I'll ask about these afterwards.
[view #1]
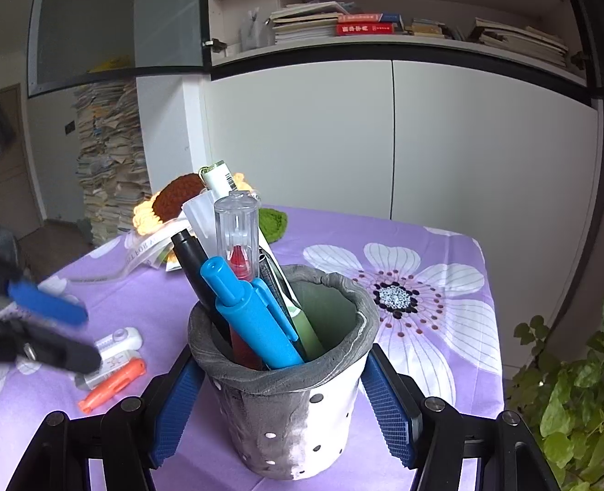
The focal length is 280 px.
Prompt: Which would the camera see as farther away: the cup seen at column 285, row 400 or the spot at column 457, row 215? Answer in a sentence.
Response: The spot at column 457, row 215 is the farther one.

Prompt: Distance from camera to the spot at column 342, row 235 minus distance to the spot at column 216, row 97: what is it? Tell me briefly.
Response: Around -29.4 cm, I think.

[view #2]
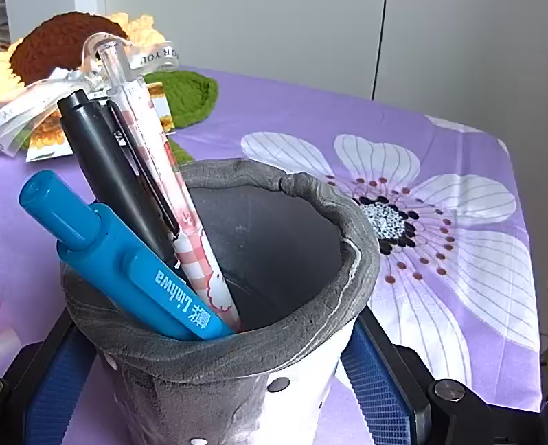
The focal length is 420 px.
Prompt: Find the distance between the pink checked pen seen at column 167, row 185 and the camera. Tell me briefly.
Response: About 8.3 cm.

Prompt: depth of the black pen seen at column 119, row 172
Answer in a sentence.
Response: The camera is 7.9 cm from the black pen seen at column 119, row 172.

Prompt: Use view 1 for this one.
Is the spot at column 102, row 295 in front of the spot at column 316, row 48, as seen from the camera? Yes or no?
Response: yes

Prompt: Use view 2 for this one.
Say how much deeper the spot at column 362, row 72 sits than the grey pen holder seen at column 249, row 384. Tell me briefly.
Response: Around 54.1 cm deeper.

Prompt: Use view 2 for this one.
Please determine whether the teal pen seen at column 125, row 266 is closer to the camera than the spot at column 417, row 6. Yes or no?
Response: yes

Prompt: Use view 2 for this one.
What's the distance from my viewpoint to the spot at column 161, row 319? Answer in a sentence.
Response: The spot at column 161, row 319 sits about 7.5 cm away.

